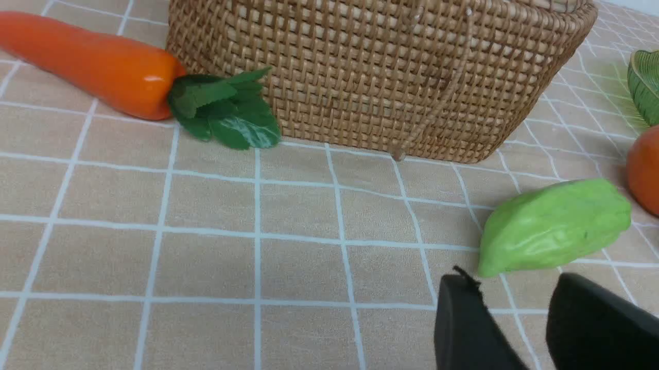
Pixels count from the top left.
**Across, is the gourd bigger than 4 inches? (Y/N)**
N

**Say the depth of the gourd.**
About 10.5 inches.

